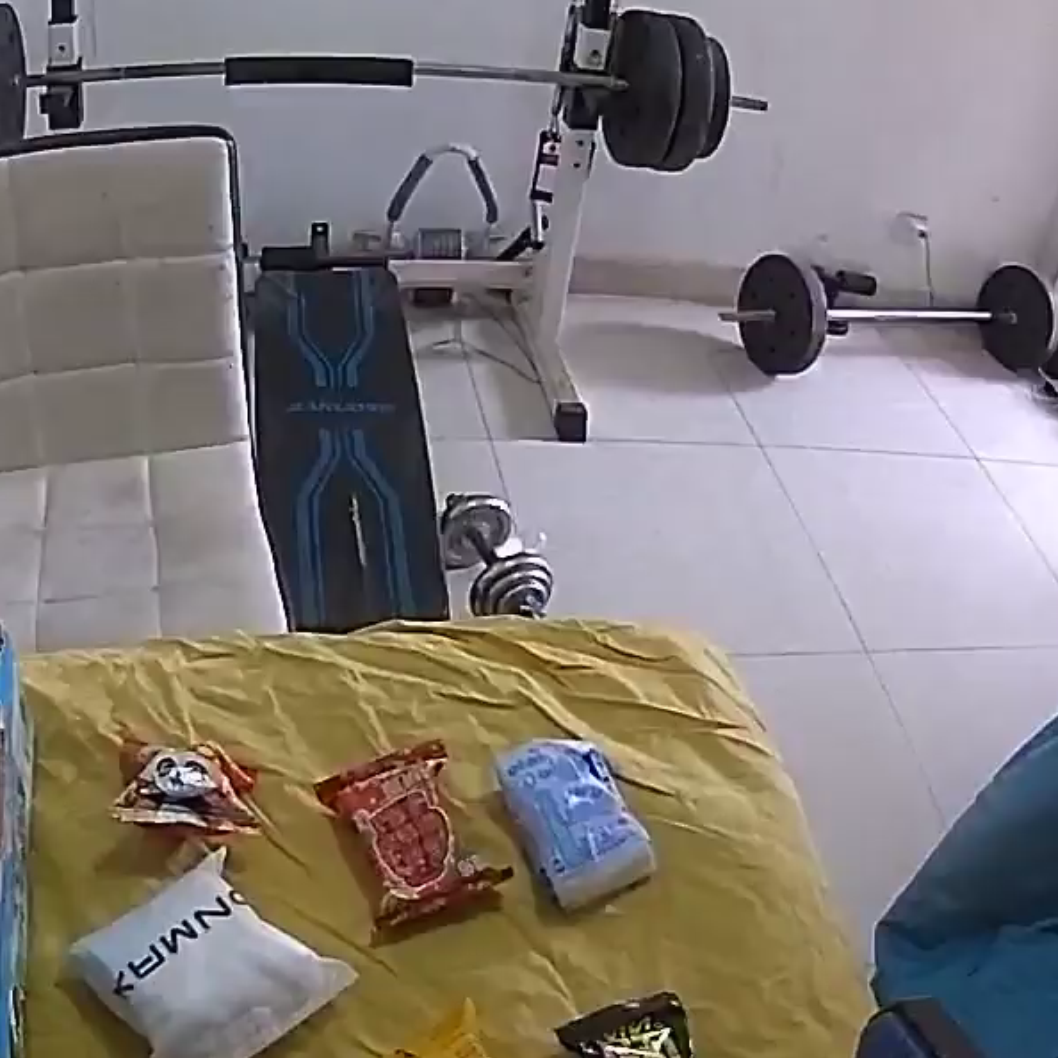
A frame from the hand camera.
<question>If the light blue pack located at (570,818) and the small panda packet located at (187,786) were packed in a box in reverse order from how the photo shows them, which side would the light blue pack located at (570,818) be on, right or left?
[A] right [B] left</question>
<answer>B</answer>
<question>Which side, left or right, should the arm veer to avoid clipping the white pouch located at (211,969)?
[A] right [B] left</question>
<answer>A</answer>
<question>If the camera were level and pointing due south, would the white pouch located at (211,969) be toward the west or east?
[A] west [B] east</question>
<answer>B</answer>
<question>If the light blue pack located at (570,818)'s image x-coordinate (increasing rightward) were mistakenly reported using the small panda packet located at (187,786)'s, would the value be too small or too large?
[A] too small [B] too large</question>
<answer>A</answer>
